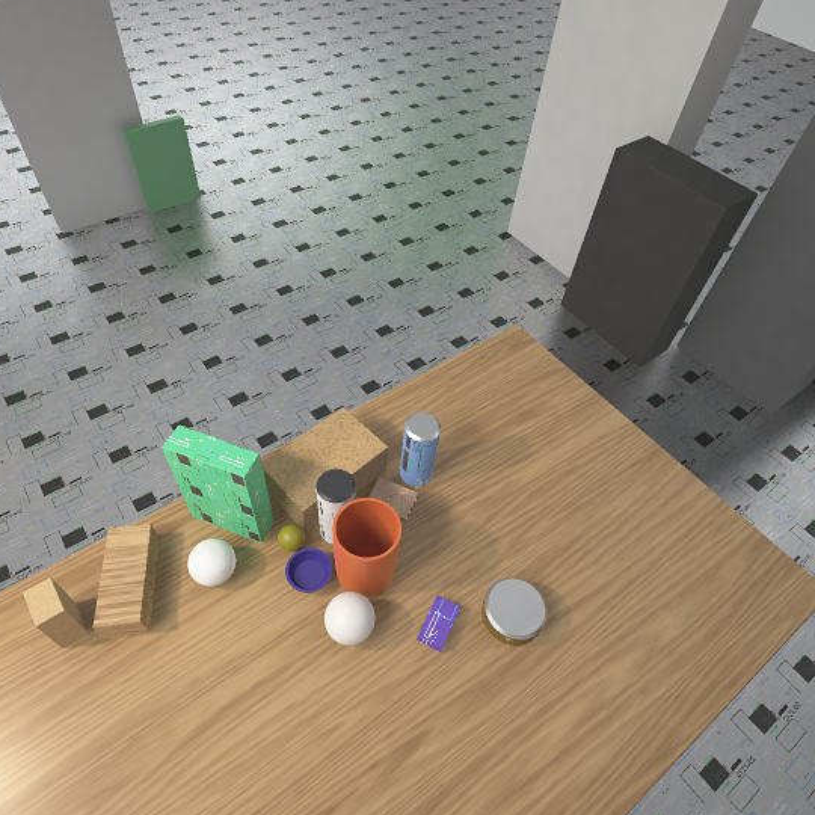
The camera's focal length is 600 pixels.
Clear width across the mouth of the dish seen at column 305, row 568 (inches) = 2.3 inches
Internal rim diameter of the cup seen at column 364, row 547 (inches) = 3.2 inches
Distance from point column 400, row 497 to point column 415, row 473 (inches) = 1.9 inches
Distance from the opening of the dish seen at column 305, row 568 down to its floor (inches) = 0.6 inches
